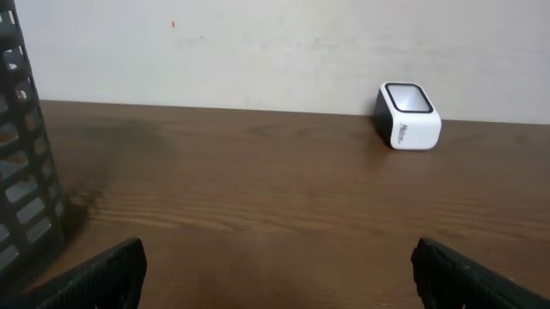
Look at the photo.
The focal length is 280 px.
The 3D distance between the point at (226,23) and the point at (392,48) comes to 0.314 m.
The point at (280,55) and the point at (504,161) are 0.437 m apart.
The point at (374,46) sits 0.525 m from the camera.
